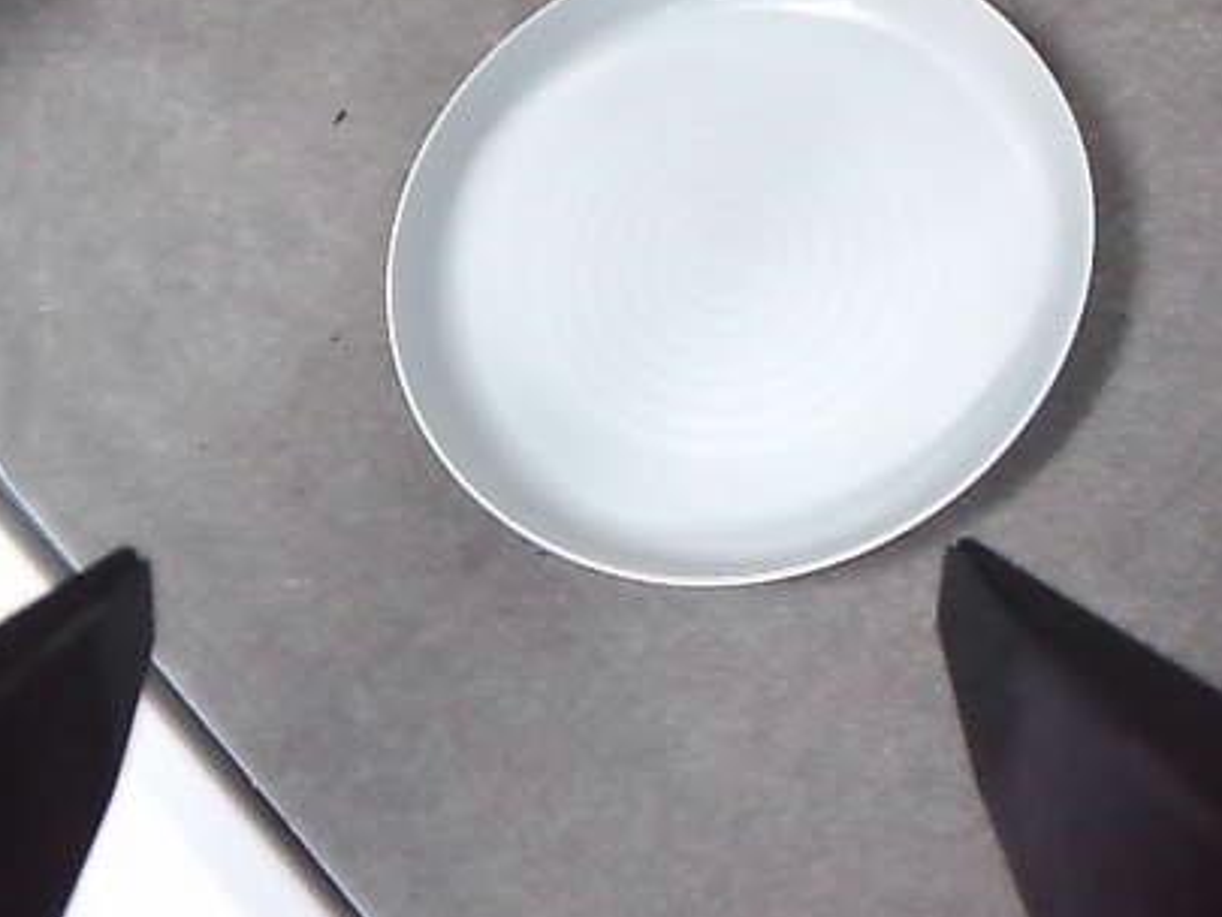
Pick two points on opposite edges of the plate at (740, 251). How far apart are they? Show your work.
Actual size ≈ 18.4 cm
Edge pixels: (390, 259), (1090, 259)
Size in pixels = 1090 − 390 = 700 px
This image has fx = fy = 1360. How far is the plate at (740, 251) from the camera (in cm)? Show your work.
Distance = focal length × actual size ÷ size in pixels = 1360 × 18.4 ÷ 700 = 35.7 cm
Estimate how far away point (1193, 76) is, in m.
0.347
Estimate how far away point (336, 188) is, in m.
0.425
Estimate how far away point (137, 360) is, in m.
0.424
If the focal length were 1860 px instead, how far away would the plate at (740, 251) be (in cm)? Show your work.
Distance = focal length × actual size ÷ size in pixels = 1860 × 18.4 ÷ 700 = 48.9 cm
